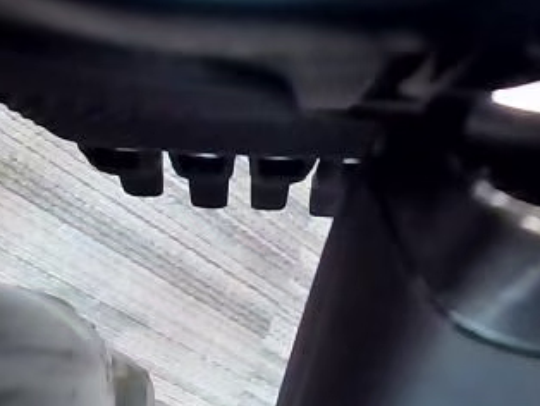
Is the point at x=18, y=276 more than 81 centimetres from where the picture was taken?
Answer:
No
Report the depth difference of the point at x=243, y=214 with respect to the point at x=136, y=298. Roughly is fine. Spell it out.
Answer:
Seven centimetres
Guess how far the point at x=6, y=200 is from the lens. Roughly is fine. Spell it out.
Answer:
Forty-one centimetres
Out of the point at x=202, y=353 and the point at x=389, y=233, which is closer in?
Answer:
The point at x=389, y=233
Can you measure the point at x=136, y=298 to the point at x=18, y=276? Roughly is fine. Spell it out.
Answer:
Ten centimetres
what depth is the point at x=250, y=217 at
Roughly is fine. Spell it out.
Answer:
Fifty-one centimetres
